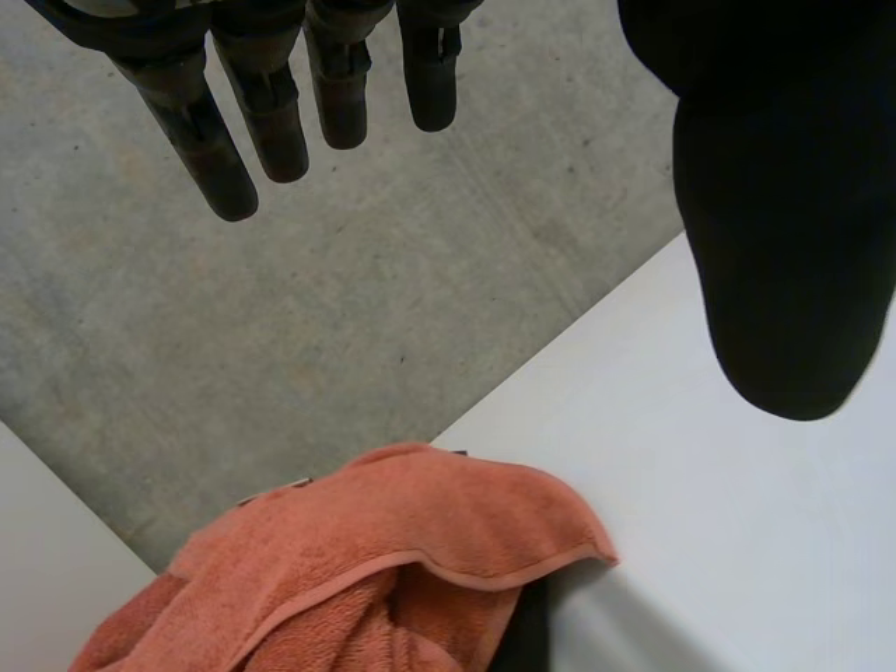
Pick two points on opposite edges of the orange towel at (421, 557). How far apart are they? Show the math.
Real span ≈ 26.5 cm
Edge pixels: (175, 557), (618, 557)
Apparent span = 618 - 175 = 443 px
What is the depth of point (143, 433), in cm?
59.3
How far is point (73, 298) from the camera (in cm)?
56.8
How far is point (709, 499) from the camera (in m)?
0.289
